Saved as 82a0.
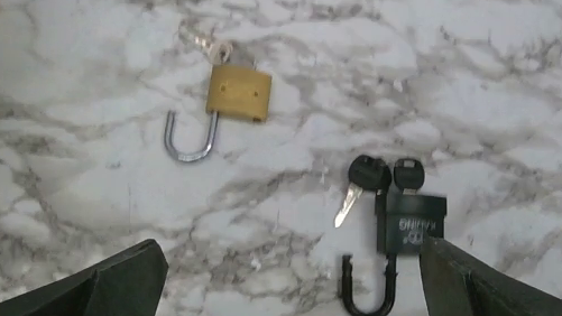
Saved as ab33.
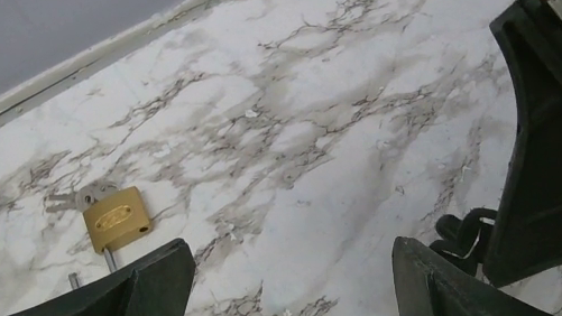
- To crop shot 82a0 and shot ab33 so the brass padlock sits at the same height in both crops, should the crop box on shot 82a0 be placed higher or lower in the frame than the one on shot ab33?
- Higher.
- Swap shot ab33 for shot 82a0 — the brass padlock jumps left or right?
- Right.
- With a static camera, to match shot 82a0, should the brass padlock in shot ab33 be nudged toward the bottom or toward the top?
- Toward the top.
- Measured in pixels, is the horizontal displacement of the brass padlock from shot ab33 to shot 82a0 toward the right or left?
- Right.
